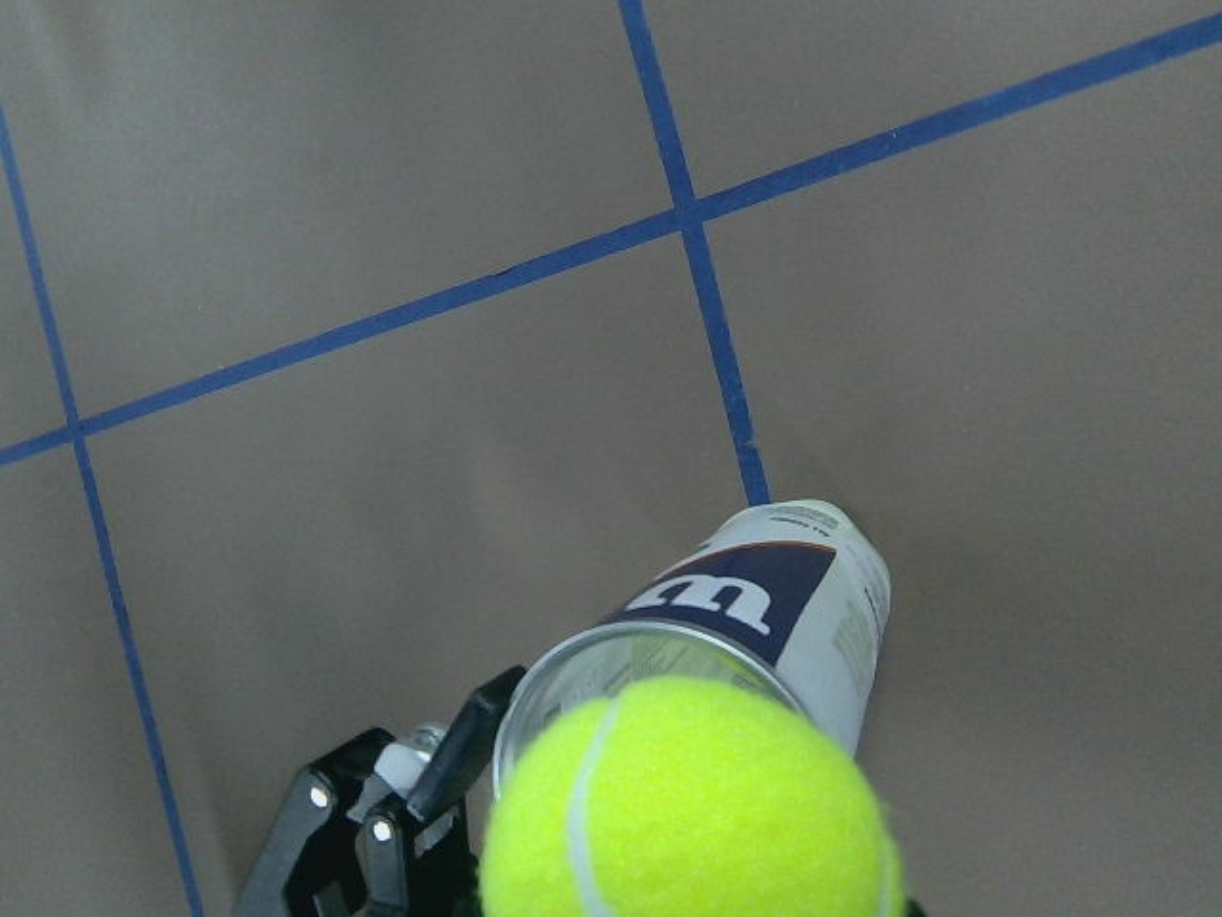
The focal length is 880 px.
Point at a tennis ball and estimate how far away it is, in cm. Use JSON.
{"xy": [680, 797], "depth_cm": 13.0}
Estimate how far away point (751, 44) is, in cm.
37.0
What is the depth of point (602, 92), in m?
0.396
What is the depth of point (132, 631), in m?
0.536
